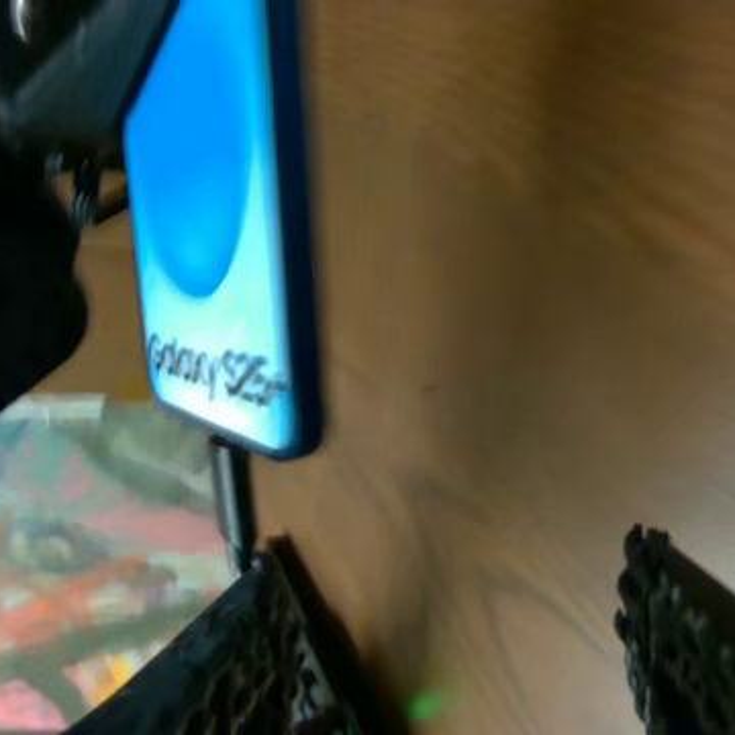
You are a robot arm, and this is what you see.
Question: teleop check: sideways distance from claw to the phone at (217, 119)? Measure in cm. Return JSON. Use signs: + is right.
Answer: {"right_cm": -4}

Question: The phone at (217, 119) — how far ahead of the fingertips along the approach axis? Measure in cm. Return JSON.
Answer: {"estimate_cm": 4}

